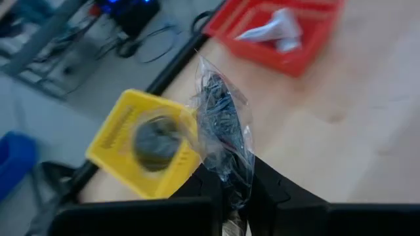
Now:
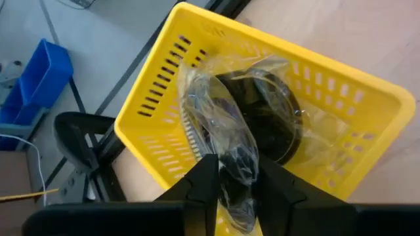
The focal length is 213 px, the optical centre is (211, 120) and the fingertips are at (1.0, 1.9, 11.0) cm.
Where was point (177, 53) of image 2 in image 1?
[126, 116]
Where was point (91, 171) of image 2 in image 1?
[63, 195]
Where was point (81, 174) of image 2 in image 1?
[52, 203]
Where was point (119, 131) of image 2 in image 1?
[93, 155]
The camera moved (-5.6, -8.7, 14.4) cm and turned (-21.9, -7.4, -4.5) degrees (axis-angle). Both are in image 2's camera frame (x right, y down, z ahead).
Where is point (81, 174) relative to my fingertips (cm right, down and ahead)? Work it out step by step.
In image 1: (52, 203)
Lens distortion: small
Corrected for the turn = (52, 203) rotated by (21.9, 7.4, 4.5) degrees = (96, 105)
Disparity in y = 105 − 174 = -69 px
Pixels from centre = 105 − 120 = -15 px
Depth = (focal length × move down − pixels from centre × move ahead) ÷ disparity = (213 × (-8.7) − (-15) × 14.4) ÷ (-69) = (-1853.1 − (-216)) ÷ (-69) = -1637.1 ÷ (-69) = 23.7 cm
Right of the camera ≈ -14.7 cm
Down from the camera ≈ 6.1 cm
Offset = (right, down, depth) − fingertips = (-14.7, 6.1, 23.7) − (1.0, 1.9, 11.0) = (-15.7, 4.2, 12.7) cm
Between the fingers? no
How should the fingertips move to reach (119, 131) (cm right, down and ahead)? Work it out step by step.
In image 1: (93, 155)
Lens distortion: small
Corrected for the turn = (93, 155) rotated by (21.9, 7.4, 4.5) degrees = (126, 65)
Disparity in y = 65 − 131 = -66 px
Pixels from centre = 65 − 120 = -55 px
Depth = (focal length × move down − pixels from centre × move ahead) ÷ disparity = (213 × (-8.7) − (-55) × 14.4) ÷ (-66) = (-1853.1 − (-792)) ÷ (-66) = -1061.1 ÷ (-66) = 16.1 cm
Right of the camera = (x − centre x) × depth ÷ focal length = (119 − 211) × 16.1 ÷ 213 = -7.0 cm
Down from the camera = (y − centre y) × depth ÷ focal length = (131 − 120) × 16.1 ÷ 213 = 0.8 cm
Offset = (right, down, depth) − fingertips = (-7.0, 0.8, 16.1) − (1.0, 1.9, 11.0) = (-8.0, -1.1, 5.1) cm
Between the fingers? no
